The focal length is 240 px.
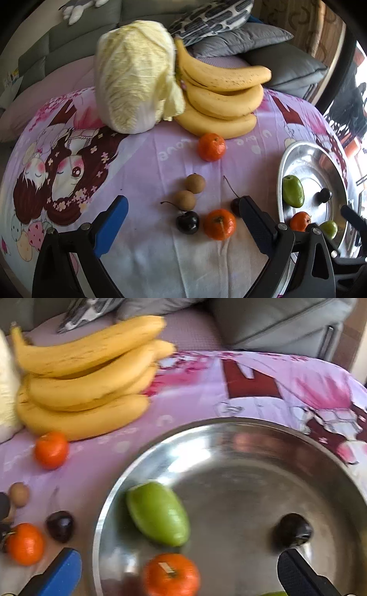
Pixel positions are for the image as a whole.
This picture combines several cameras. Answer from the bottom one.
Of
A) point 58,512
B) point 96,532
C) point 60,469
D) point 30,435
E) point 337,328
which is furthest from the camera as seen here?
point 337,328

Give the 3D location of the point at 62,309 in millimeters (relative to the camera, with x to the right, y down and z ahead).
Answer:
(-516, -627, 816)

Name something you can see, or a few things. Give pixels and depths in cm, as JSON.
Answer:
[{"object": "steel bowl", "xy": [237, 497], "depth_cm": 20.5}, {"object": "cherry", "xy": [292, 531], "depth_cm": 16.0}, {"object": "tangerine", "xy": [171, 579], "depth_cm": 13.3}]

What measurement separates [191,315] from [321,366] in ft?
1.050

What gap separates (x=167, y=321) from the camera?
49.7 cm

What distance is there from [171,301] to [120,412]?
368 millimetres

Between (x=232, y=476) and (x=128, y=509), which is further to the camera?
(x=232, y=476)

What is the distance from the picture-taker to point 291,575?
0.086 metres

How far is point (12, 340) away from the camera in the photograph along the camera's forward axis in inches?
8.31

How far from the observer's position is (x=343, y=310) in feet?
1.123

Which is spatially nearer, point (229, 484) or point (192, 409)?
point (229, 484)

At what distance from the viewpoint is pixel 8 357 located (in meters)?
0.211

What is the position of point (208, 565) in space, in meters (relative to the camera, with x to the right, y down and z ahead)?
(0.020, 0.089, 0.164)

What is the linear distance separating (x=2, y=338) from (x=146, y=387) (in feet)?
0.689

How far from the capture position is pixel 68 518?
177mm

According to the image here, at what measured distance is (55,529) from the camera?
0.556 ft

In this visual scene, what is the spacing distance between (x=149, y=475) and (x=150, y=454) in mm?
19

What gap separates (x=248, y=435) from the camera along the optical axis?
221mm
